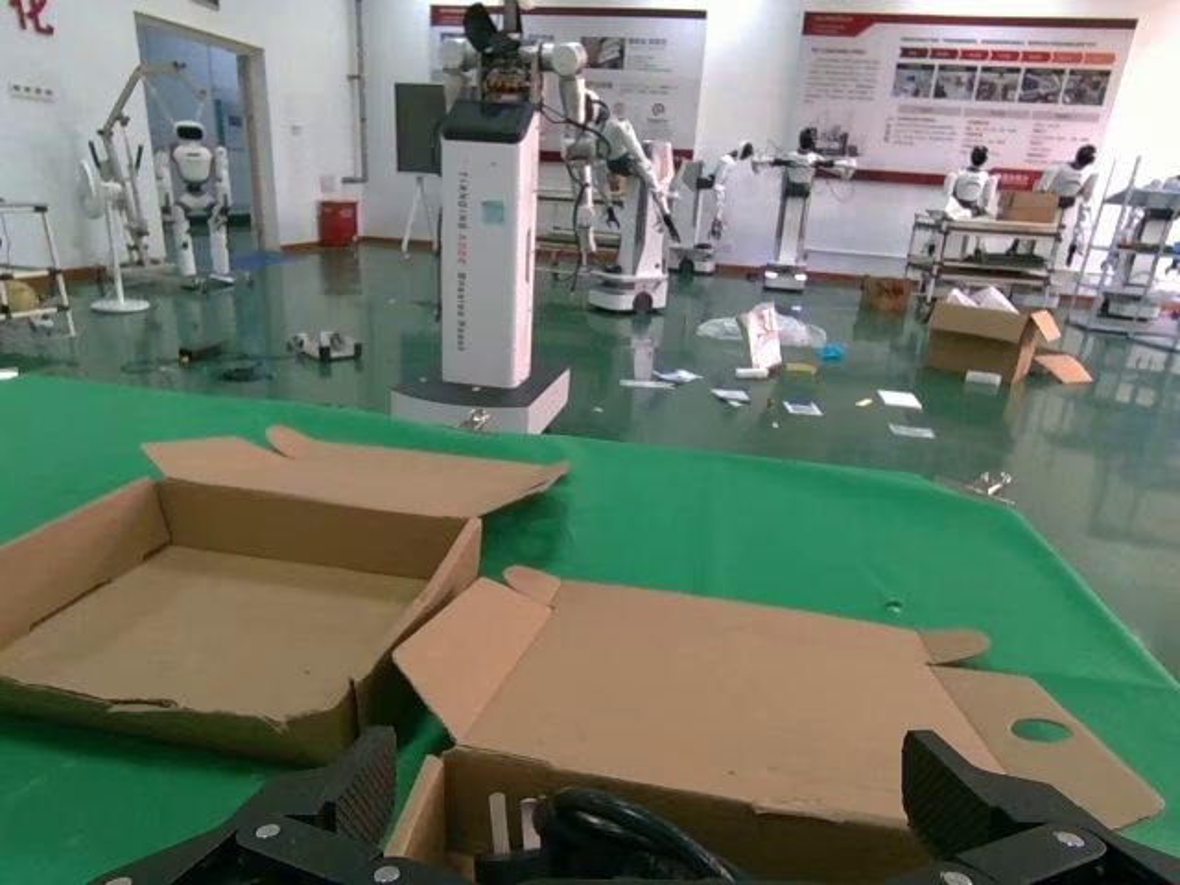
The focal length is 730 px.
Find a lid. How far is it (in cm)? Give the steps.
Position in the image: (399, 480)
Opposite edges: (144, 445), (530, 494)
Apparent span = √((530 − 144)² + (494 − 445)²) = 389 px
Physical span ≈ 30.8 cm
Depth = focal length × physical span / apparent span = 730 × 30.8 / 389 = 57.8 cm
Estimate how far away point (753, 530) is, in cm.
61.9
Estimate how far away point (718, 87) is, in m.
6.730
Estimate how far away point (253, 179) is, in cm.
670.6
